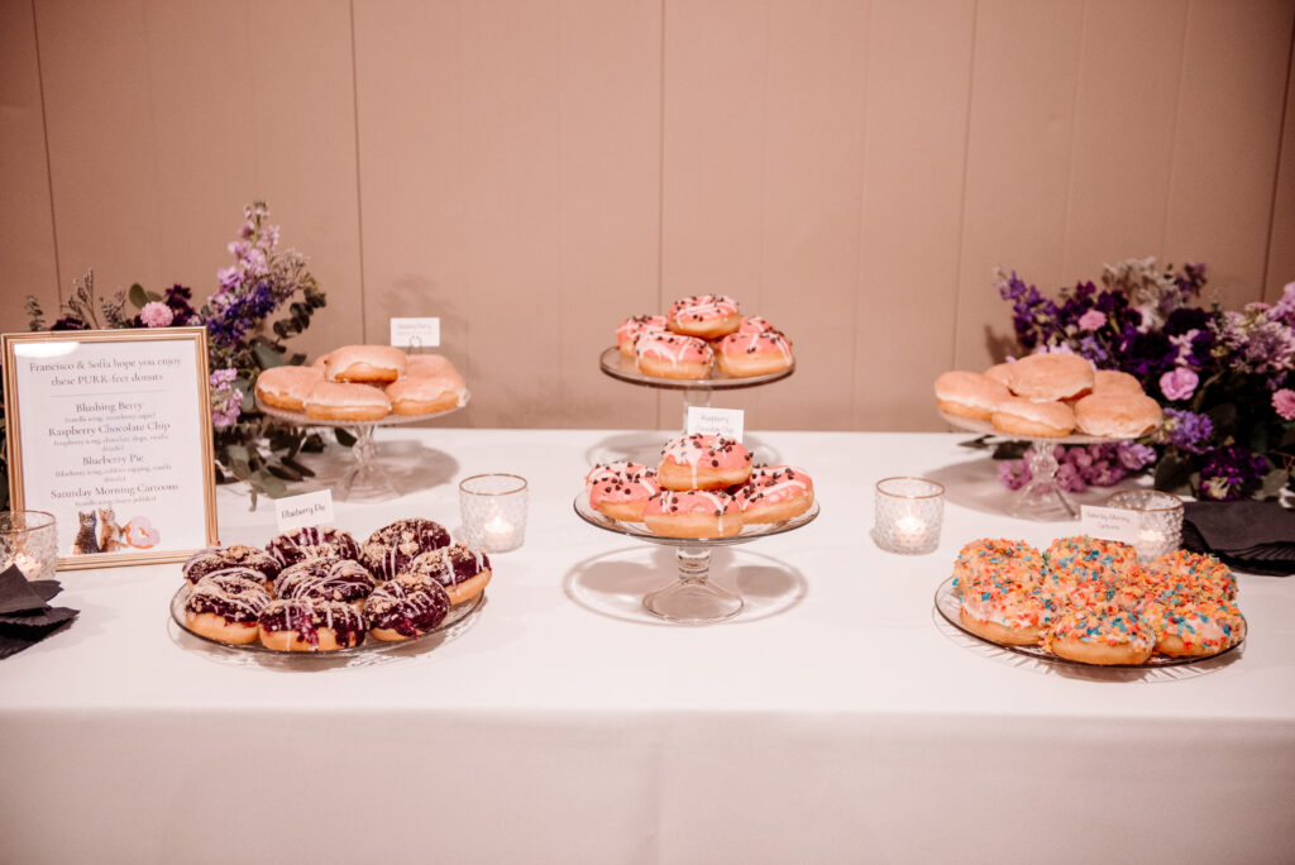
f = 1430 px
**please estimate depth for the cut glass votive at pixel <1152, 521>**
The depth is 145 cm.

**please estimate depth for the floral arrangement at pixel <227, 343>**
The depth is 170 cm.

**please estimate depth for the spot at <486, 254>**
The depth is 211 cm.

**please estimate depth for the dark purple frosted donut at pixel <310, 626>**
The depth is 118 cm.

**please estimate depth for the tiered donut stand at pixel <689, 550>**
The depth is 135 cm.

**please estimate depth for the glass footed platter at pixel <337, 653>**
The depth is 119 cm.

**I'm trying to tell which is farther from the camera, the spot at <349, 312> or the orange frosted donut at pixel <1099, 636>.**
The spot at <349, 312> is more distant.

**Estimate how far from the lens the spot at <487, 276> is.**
The spot at <487, 276> sits about 212 cm away.

